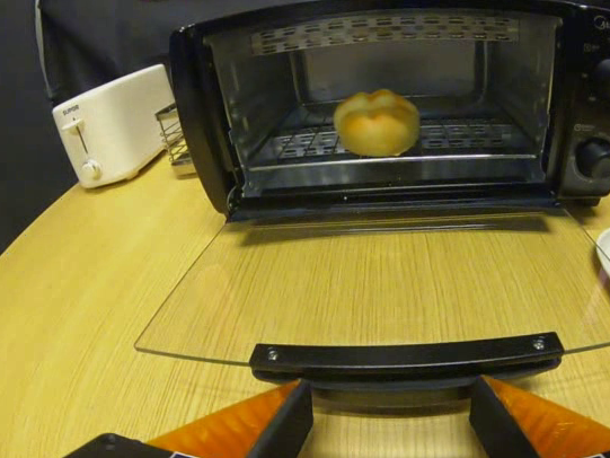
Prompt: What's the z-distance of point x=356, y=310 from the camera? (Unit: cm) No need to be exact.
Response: 20 cm

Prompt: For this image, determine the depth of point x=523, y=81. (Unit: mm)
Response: 223 mm

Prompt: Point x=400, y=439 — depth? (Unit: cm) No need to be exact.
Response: 13 cm

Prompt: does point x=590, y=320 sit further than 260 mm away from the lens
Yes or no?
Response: no

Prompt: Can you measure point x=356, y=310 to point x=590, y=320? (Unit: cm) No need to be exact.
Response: 14 cm

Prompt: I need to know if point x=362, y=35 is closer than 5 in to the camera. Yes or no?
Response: no

